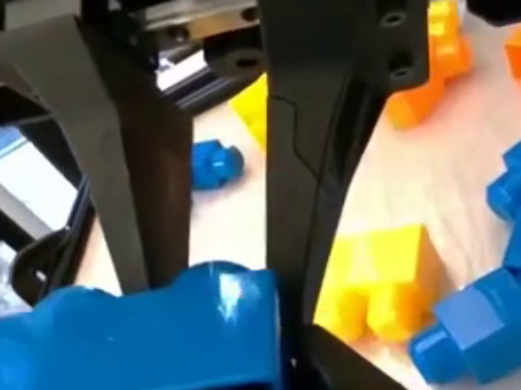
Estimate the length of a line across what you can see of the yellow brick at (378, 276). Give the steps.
Physical size ≈ 6.1 cm
Edge pixels: (377, 337), (380, 229)
Size in the image = √((380 - 377)² + (337 - 229)²) = 108 px
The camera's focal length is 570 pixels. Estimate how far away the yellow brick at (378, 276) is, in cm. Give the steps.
Distance from the camera = focal length · physical size / size in the image = 570 · 6.1 / 108 = 32.2 cm
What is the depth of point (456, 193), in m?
0.348
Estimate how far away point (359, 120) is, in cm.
12.2
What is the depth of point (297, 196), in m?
0.108
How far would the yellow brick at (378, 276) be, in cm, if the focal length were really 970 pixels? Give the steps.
Distance from the camera = focal length · physical size / size in the image = 970 · 6.1 / 108 = 54.8 cm
